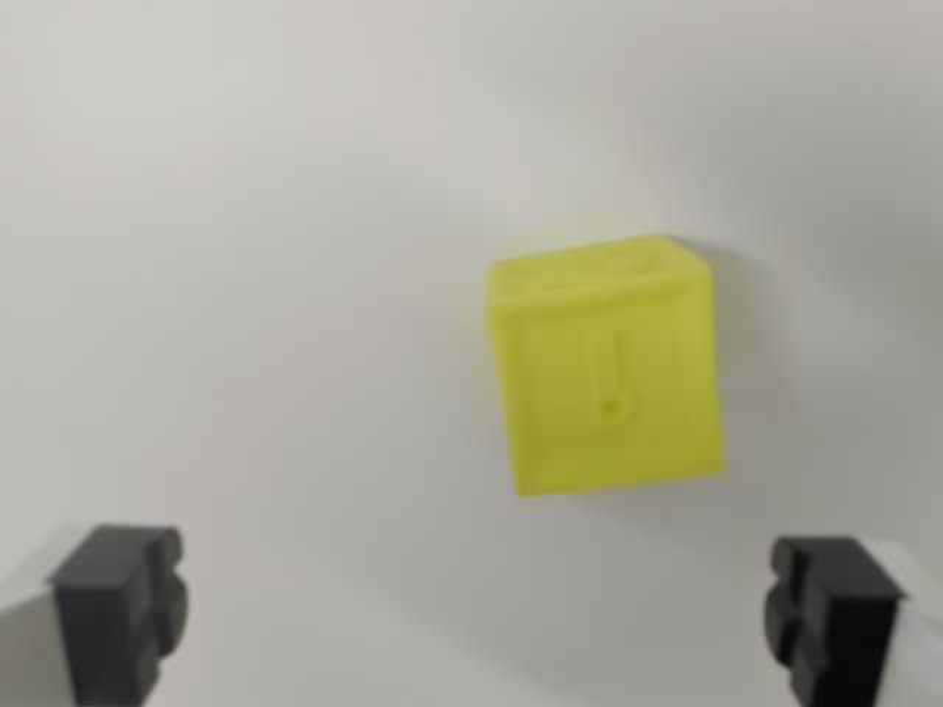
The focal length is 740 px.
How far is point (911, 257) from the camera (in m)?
0.23
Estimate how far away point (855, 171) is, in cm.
22.6
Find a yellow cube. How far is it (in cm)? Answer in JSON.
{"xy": [600, 327], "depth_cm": 18.9}
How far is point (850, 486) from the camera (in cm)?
25.5
